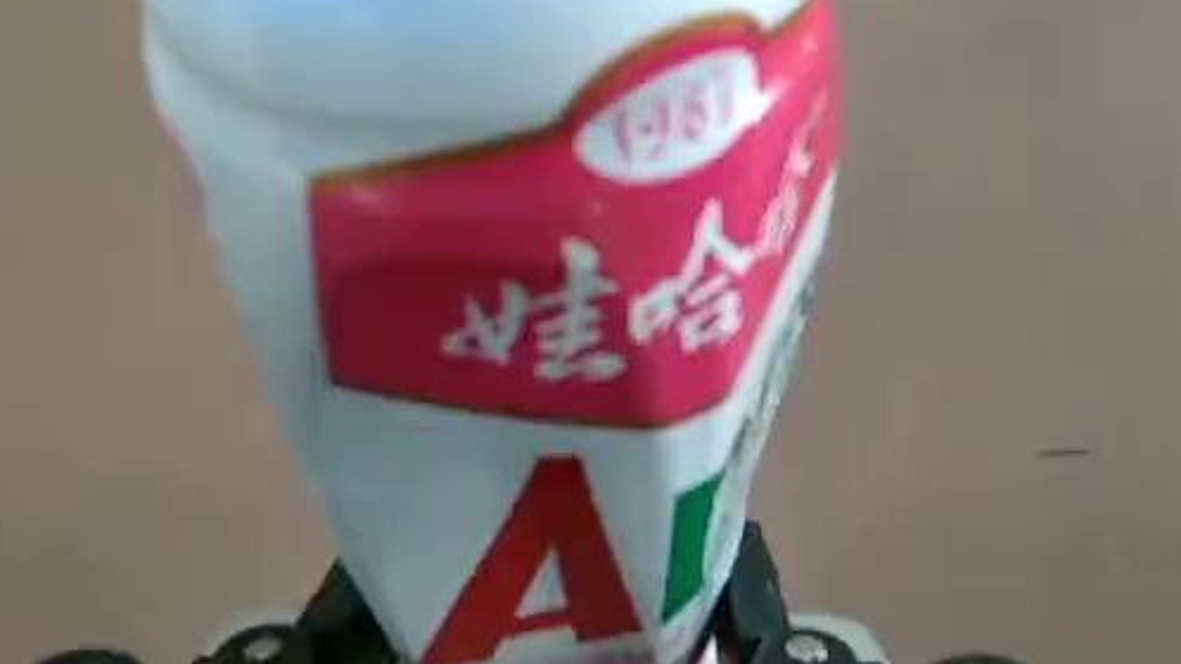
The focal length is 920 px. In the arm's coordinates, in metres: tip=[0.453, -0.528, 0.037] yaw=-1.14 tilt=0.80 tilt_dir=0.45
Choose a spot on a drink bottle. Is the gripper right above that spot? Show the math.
Drink bottle: at (539, 228)
Where the gripper would land: (565, 562)
Gap right in the picture ≈ 0.007 m, after correcting for the viewing angle (in raw pixels, the point is left of the landing spot)
Gap up in the picture ≈ -0.019 m, after correcting for the viewing angle (in raw pixels, the point is above the landing spot)
Picture right, in the arm's axes = (cos(yaw), sin(yaw)) = (cos(-1.14), sin(-1.14)) = (0.418, -0.909)
Picture up, in the arm's axes = (-sin(yaw), cos(yaw)) = (0.909, 0.418)
Move = gap right * picture right + gap up * picture up = 0.007 * (0.418, -0.909) + (-0.019) * (0.909, 0.418) = (-0.014, -0.014) m
New position = tip + move = (0.453, -0.528) + (-0.014, -0.014) = (0.439, -0.542) m
Length of the move = sqrt((-0.014)^2 + (-0.014)^2) = 0.01980 m
Lined up (within 0.02 m)? 0.01980 < 0.02, so yes
